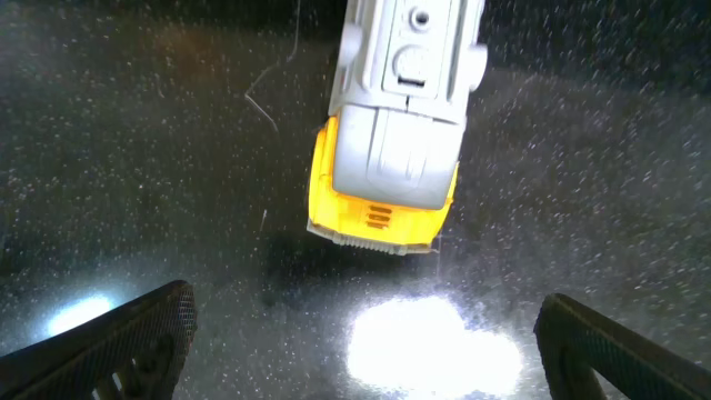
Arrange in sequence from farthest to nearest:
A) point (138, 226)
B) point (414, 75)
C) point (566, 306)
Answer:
point (138, 226)
point (414, 75)
point (566, 306)

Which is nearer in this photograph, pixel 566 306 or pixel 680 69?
pixel 566 306

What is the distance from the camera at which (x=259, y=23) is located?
7.25 inches

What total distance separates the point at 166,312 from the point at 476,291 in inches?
5.72

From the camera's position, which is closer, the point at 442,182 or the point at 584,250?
the point at 442,182

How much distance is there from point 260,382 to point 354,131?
0.13 metres

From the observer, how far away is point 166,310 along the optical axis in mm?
86

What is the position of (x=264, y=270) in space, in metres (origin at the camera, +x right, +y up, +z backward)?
(-0.041, -0.034, -0.178)

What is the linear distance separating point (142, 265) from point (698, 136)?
293 millimetres

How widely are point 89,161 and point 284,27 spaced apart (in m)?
0.12

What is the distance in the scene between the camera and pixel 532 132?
0.19 m

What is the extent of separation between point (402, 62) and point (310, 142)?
80 millimetres

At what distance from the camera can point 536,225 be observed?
7.23 inches

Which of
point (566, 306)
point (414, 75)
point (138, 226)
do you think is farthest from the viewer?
point (138, 226)

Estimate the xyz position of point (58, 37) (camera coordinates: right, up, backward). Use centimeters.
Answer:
(-14.7, 8.3, -18.1)

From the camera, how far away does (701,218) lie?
7.34 inches

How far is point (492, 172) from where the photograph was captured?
0.604ft

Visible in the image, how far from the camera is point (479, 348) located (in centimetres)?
17.9

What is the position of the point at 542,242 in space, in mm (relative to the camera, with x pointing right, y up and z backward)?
(100, -21, -183)

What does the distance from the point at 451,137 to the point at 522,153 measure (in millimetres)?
90

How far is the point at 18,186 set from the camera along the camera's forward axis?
0.18 meters

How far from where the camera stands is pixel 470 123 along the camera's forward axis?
185 mm

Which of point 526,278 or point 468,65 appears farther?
point 526,278
